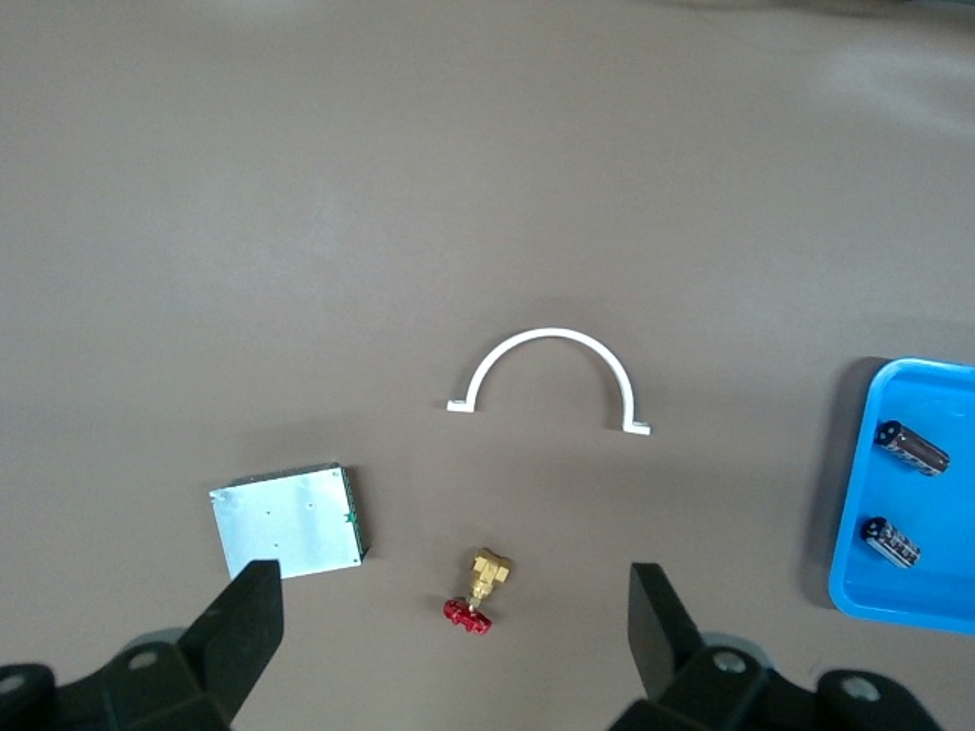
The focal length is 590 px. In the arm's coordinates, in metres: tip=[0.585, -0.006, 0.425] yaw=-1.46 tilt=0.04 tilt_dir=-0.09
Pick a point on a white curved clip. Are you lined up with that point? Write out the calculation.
White curved clip: pixel (634, 427)
Going straight down, the gripper lands at: (480, 411)
Error right in the picture ≈ 0.149 m
Error up in the picture ≈ -0.017 m
Picture right, in the arm's axes = (cos(yaw), sin(yaw)) = (cos(-1.46), sin(-1.46)) = (0.111, -0.994)
Picture up, in the arm's axes = (-sin(yaw), cos(yaw)) = (0.994, 0.111)
Move = error right · picture right + error up · picture up = 0.149 · (0.111, -0.994) + (-0.017) · (0.994, 0.111) = (0.000, -0.150) m
Goal = tip + move = (0.585, -0.006) + (0.000, -0.150) = (0.585, -0.156) m
Length of the move = √(0.000² + (-0.150)²) = 0.150 m
Lined up (within 0.02 m)? 0.150 ≥ 0.02, so no
